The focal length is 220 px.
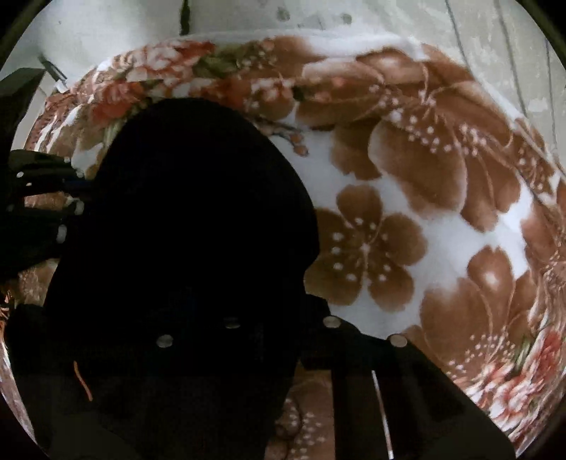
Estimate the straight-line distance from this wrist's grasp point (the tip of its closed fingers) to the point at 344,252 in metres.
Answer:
0.044

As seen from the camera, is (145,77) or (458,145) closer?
(458,145)

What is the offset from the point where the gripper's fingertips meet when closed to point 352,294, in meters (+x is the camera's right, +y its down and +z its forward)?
(0.042, 0.004, -0.003)

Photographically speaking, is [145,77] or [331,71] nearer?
[331,71]

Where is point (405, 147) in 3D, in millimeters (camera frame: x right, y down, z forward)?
(88, -59, 130)

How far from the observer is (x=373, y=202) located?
13.3 centimetres

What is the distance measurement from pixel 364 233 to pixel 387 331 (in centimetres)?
6.7

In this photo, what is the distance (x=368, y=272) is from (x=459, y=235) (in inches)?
2.96

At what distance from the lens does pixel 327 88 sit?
14.5cm

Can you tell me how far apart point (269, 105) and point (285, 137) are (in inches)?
1.30

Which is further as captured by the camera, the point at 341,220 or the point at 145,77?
the point at 145,77

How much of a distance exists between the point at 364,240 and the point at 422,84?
0.459 ft

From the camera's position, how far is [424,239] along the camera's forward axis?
0.122 m

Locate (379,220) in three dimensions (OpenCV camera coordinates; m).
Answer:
(0.062, -0.005, 0.130)

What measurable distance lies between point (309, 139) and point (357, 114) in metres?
0.043

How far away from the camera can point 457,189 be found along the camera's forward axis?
0.118 m

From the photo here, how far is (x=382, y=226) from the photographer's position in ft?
0.424

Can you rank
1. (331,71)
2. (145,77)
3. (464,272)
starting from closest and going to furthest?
(464,272), (331,71), (145,77)

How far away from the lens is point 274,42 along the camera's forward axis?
0.513 feet

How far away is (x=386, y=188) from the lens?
0.132 meters

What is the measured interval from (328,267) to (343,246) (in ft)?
0.053

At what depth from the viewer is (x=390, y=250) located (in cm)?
12.6

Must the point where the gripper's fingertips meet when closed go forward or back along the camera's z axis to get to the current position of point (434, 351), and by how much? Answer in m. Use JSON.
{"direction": "back", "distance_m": 0.021}

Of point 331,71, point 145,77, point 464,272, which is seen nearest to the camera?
point 464,272

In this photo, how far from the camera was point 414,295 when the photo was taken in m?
0.118

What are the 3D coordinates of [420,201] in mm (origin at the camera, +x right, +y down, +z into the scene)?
(94, -19, 125)

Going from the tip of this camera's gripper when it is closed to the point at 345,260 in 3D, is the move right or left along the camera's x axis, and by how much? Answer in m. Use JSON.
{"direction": "right", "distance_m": 0.038}
